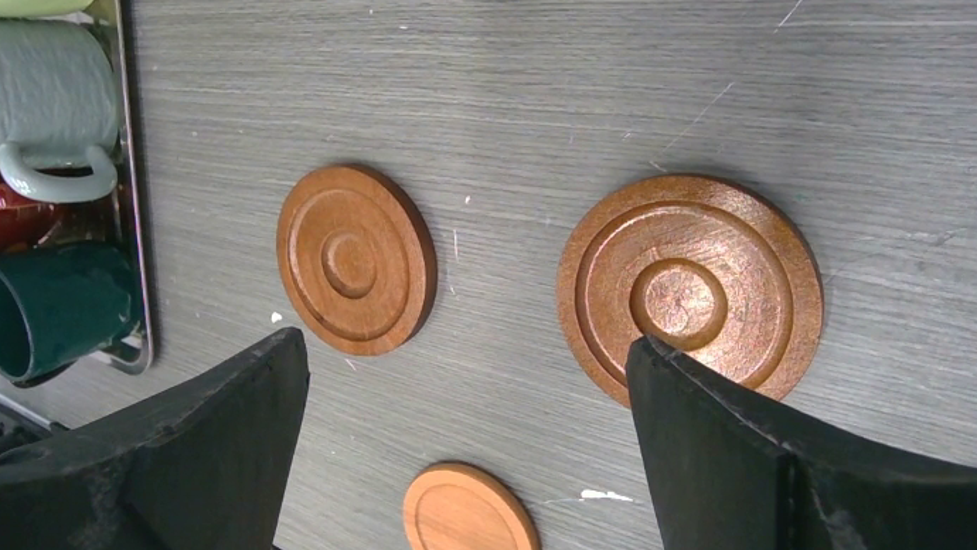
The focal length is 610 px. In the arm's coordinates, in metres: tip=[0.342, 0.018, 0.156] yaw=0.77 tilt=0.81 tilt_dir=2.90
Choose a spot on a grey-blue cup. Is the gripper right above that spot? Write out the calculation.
Grey-blue cup: at (12, 78)
Spot straight below the gripper: (621, 254)
Gap right in the image ≈ -0.363 m
Gap up in the image ≈ 0.085 m
Image right, in the arm's axes = (cos(yaw), sin(yaw)) = (cos(0.77), sin(0.77)) = (0.718, 0.696)
Image up, in the arm's axes = (-sin(yaw), cos(yaw)) = (-0.696, 0.718)
Move = gap right × image right + gap up × image up = -0.363 × (0.718, 0.696) + 0.085 × (-0.696, 0.718) = (-0.320, -0.192) m
New position = tip + move = (0.342, 0.018) + (-0.320, -0.192) = (0.022, -0.174) m
Distance to move = √((-0.320)² + (-0.192)²) = 0.373 m
Lined up (within 0.02 m)? 0.373 ≥ 0.02, so no
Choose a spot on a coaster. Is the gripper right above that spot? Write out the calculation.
Coaster: at (687, 264)
Spot straight below the gripper: (621, 254)
Gap right in the image ≈ 0.028 m
Gap up in the image ≈ -0.001 m
Image right, in the arm's axes = (cos(yaw), sin(yaw)) = (cos(0.77), sin(0.77)) = (0.718, 0.696)
Image up, in the arm's axes = (-sin(yaw), cos(yaw)) = (-0.696, 0.718)
Move = gap right × image right + gap up × image up = 0.028 × (0.718, 0.696) + (-0.001) × (-0.696, 0.718) = (0.021, 0.019) m
New position = tip + move = (0.342, 0.018) + (0.021, 0.019) = (0.363, 0.037) m
Distance to move = √(0.021² + 0.019²) = 0.028 m
Lined up (within 0.02 m)? 0.028 ≥ 0.02, so no
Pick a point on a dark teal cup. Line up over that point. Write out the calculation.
Dark teal cup: at (50, 299)
Spot straight below the gripper: (621, 254)
Gap right in the image ≈ -0.377 m
Gap up in the image ≈ -0.058 m
Image right, in the arm's axes = (cos(yaw), sin(yaw)) = (cos(0.77), sin(0.77)) = (0.718, 0.696)
Image up, in the arm's axes = (-sin(yaw), cos(yaw)) = (-0.696, 0.718)
Move = gap right × image right + gap up × image up = -0.377 × (0.718, 0.696) + (-0.058) × (-0.696, 0.718) = (-0.230, -0.304) m
New position = tip + move = (0.342, 0.018) + (-0.230, -0.304) = (0.112, -0.286) m
Distance to move = √((-0.230)² + (-0.304)²) = 0.381 m
Already lined up (within 0.02 m)? 0.381 ≥ 0.02, so no
